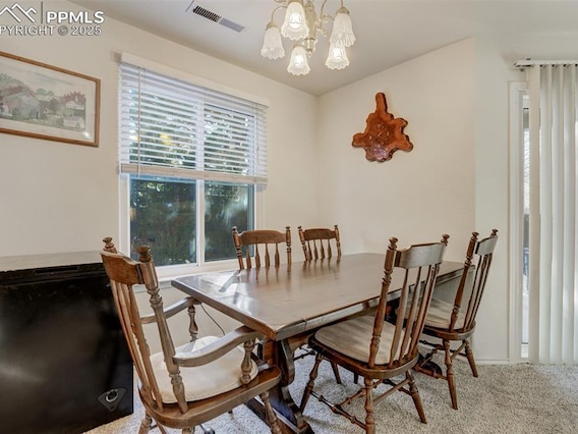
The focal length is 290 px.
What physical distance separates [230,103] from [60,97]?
1.23 meters

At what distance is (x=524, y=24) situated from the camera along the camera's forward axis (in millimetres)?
2001

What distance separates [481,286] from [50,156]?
9.12 ft

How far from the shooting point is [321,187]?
133 inches

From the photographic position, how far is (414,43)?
2284mm

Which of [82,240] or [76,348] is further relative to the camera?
[82,240]

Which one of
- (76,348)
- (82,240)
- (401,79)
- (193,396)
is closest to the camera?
(193,396)

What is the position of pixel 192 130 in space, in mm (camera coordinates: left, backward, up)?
(796, -2464, 718)

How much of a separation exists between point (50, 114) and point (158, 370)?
168cm

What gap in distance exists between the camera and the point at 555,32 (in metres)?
2.04

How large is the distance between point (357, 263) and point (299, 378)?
90 cm

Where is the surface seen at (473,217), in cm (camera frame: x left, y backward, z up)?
(-143, -217, 0)

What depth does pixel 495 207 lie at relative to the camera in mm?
2152

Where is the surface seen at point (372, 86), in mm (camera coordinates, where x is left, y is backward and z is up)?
(-832, -2824, 1289)

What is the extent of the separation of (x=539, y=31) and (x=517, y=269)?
1.77 metres

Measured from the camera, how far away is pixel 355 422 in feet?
4.30

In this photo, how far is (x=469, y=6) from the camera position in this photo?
185 centimetres

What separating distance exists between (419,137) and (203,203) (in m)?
1.98

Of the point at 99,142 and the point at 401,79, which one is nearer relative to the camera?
the point at 99,142

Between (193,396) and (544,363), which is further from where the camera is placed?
(544,363)

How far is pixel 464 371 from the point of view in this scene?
2.04 metres

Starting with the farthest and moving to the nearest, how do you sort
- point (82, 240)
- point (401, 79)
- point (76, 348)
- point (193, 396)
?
point (401, 79)
point (82, 240)
point (76, 348)
point (193, 396)

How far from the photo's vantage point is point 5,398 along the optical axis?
53.4 inches
